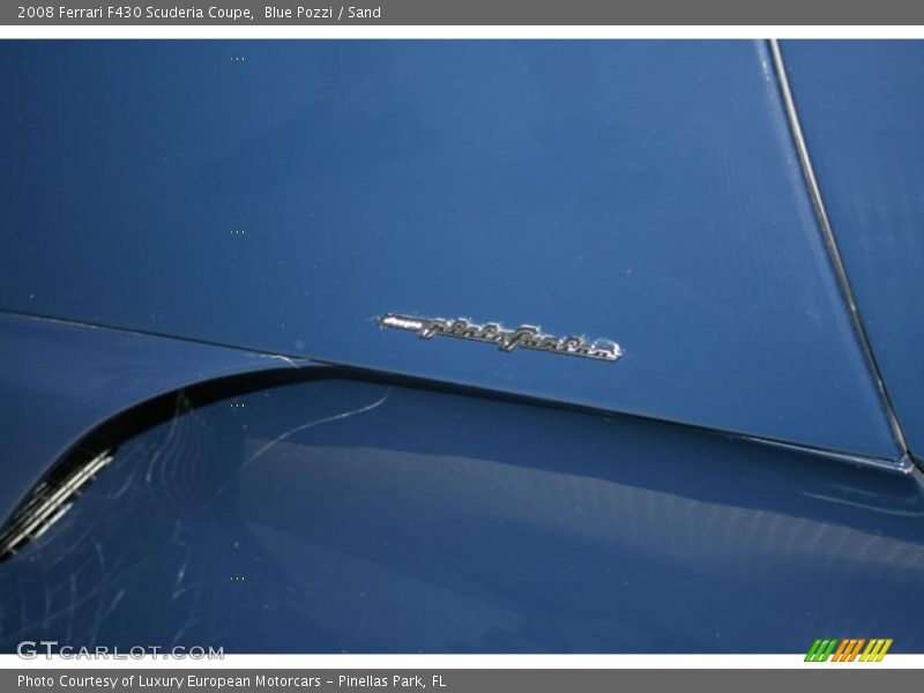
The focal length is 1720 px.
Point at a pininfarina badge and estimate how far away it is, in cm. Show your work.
Location: (504, 336)
Opposite edges: (379, 320), (621, 352)
Size in pixels = sqrt((621 - 379)^2 + (352 - 320)^2) = 244 px
Real size: about 12.5 cm
Distance = focal length * real size / size in pixels = 1720 * 12.5 / 244 = 88.1 cm
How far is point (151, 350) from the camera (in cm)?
94.9
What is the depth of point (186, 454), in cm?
101.0
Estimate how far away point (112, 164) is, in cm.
91.6
